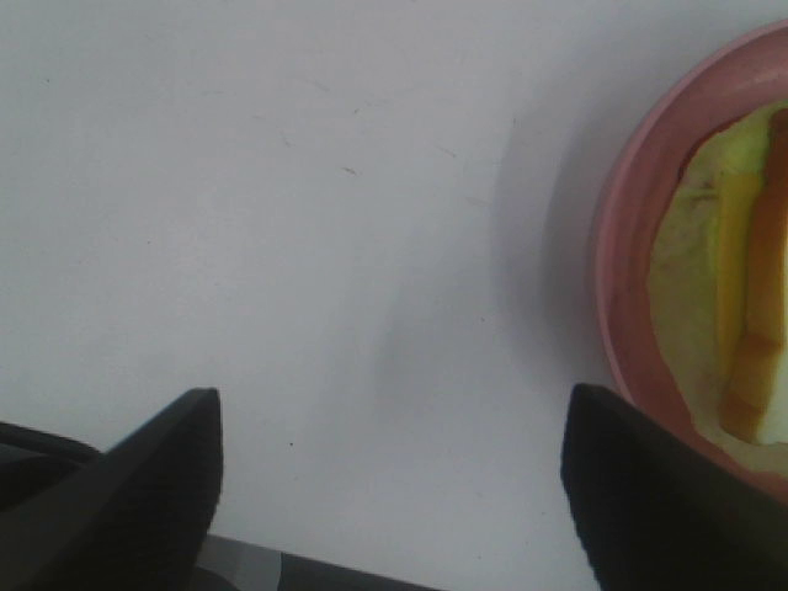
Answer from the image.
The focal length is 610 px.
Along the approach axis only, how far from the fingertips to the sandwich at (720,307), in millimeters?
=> About 113mm along the axis.
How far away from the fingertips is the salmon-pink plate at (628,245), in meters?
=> Distance is 0.178m.
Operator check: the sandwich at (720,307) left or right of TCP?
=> Looks like right.
